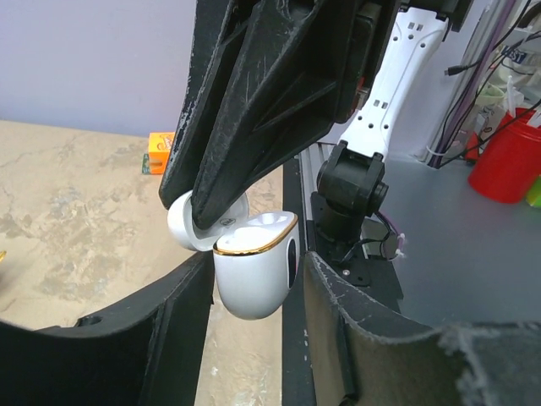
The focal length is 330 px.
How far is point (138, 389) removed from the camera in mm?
64

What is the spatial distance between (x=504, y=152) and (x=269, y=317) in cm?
52.9

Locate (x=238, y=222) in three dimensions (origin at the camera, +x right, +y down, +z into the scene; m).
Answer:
(-0.016, 0.007, 0.144)

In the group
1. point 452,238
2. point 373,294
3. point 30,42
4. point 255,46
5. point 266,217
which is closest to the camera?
point 255,46

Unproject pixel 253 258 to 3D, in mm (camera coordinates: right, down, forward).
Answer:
(-7, 17, 109)

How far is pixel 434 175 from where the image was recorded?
694mm

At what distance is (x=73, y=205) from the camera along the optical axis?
0.50 metres

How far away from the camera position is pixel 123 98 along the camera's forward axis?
0.68 metres

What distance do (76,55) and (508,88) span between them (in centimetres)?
82.4

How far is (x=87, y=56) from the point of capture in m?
0.63

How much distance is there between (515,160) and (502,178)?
0.04 metres

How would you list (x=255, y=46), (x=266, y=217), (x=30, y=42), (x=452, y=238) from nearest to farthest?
(x=255, y=46), (x=266, y=217), (x=452, y=238), (x=30, y=42)

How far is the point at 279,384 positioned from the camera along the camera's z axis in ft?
1.12

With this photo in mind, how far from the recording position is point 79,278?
1.333 feet

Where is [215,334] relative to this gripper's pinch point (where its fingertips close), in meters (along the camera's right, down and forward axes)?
(-0.061, 0.122, 0.226)

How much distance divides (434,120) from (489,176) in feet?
0.52

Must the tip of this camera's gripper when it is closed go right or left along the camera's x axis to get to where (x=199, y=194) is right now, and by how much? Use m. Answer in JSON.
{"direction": "left", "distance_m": 0.018}

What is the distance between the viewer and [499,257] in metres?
0.52

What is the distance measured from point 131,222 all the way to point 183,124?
42.3 centimetres

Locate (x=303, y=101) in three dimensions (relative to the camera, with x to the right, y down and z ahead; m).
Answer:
(0.011, -0.040, 0.128)

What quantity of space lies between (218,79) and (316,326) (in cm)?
8.5

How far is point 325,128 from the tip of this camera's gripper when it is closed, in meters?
0.07

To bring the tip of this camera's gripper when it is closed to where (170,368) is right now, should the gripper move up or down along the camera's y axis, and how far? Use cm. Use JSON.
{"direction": "down", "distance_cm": 1.7}

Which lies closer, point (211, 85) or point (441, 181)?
point (211, 85)

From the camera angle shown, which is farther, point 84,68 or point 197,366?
point 84,68

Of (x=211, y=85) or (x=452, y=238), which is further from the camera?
(x=452, y=238)

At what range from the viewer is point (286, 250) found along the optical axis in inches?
4.66
